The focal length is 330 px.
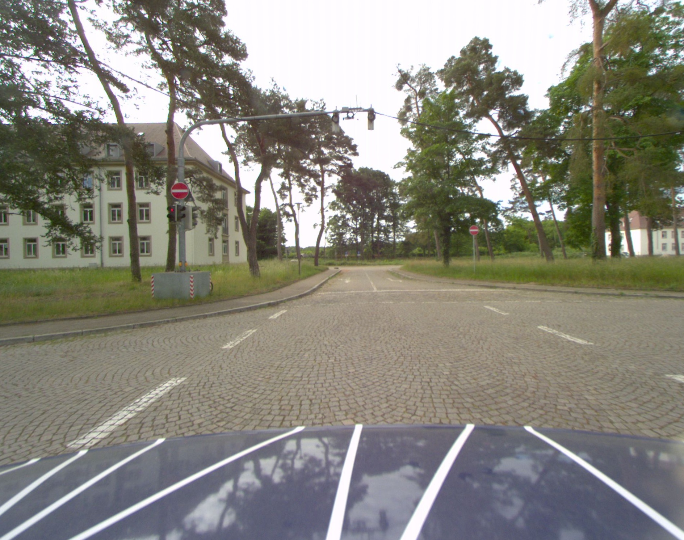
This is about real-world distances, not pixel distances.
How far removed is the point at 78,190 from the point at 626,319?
18.9 m

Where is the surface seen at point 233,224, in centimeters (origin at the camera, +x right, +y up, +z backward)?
(-1471, 629, -4588)

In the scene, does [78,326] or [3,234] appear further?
[3,234]

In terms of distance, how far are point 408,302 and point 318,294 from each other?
5437mm

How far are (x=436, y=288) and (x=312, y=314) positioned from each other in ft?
30.5

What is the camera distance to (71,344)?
7.61 m

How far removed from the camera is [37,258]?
120 feet

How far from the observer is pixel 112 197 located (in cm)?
3572

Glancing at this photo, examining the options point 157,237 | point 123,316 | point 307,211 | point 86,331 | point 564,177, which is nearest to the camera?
point 86,331

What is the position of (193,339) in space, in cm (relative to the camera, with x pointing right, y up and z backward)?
(-317, -149, -737)

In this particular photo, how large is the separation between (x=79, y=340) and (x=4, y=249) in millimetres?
41427

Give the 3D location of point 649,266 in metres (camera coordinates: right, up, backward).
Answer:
(13.30, 0.16, -13.50)

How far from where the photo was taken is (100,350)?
676 cm

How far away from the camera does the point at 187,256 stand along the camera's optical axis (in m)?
35.6

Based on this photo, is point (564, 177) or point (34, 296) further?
point (564, 177)

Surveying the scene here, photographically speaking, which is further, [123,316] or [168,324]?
[123,316]

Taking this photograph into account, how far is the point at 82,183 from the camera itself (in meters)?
15.9

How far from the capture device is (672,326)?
23.7 feet

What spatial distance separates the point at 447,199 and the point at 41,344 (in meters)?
22.1

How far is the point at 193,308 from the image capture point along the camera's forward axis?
11.2 metres

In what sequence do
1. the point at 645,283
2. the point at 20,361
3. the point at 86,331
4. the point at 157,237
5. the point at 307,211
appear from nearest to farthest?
the point at 20,361, the point at 86,331, the point at 645,283, the point at 157,237, the point at 307,211

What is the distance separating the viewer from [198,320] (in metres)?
9.55

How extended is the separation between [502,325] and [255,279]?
44.7 ft
